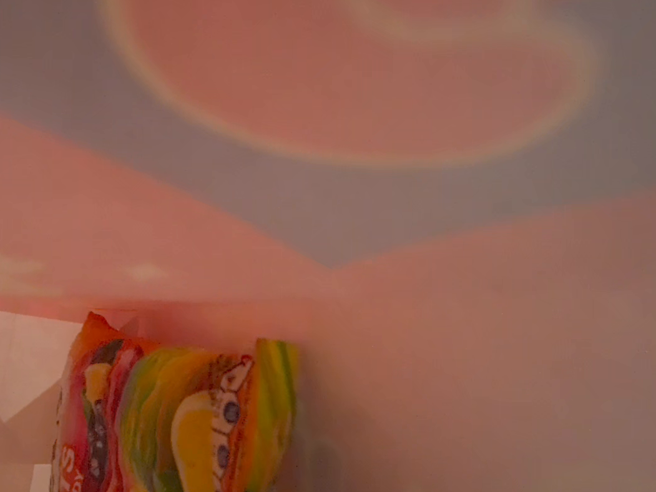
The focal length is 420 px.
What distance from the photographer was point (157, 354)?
0.342ft

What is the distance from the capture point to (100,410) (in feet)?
0.359

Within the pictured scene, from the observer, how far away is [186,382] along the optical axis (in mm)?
95

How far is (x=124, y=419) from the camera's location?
0.102m

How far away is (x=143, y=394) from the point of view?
0.101 metres

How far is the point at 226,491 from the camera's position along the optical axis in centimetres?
8.0

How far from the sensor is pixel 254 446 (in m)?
0.084

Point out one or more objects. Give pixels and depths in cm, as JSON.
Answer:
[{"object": "orange snack packet", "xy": [146, 484], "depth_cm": 9.2}]
